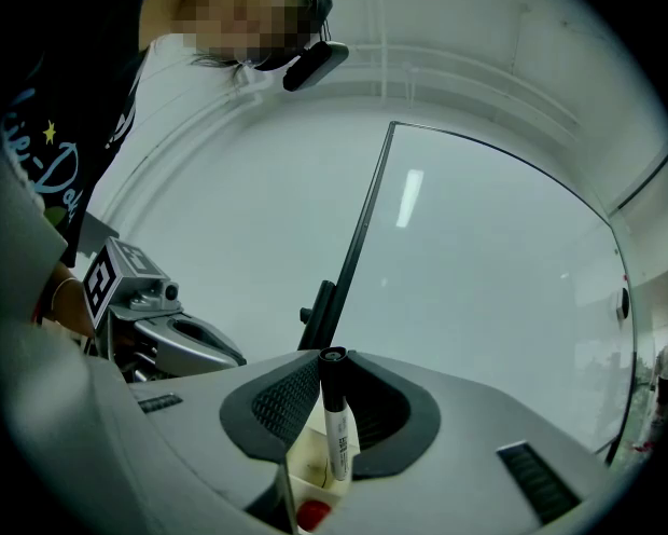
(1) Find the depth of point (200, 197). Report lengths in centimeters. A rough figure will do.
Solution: Its depth is about 95cm.
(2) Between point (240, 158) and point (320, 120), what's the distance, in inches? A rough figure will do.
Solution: The distance is about 30in.
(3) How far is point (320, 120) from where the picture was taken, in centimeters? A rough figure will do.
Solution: Somewhere near 114cm.
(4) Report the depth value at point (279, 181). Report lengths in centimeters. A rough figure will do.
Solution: Roughly 84cm.
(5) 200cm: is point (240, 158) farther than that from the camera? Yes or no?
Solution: no
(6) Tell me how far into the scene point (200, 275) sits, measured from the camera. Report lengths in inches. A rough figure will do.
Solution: It's roughly 27in from the lens.
